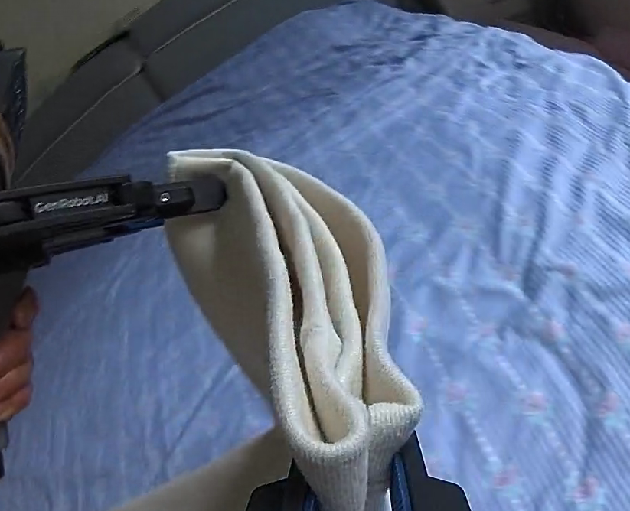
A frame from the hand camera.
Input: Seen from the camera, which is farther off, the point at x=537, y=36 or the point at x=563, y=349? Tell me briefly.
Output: The point at x=537, y=36.
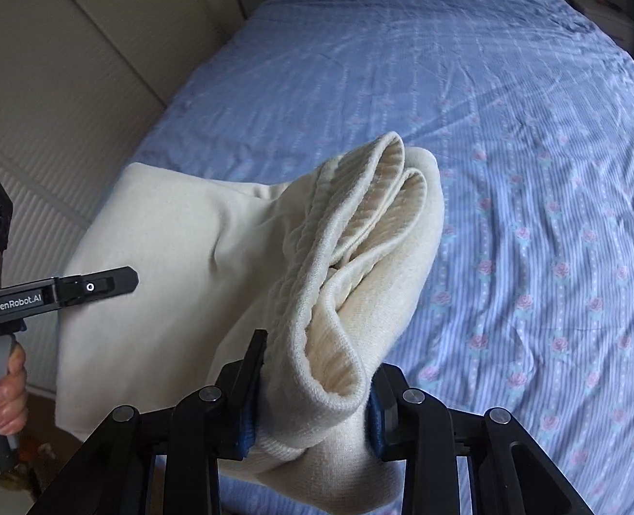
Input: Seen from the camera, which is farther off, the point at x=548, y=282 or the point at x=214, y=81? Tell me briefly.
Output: The point at x=214, y=81.
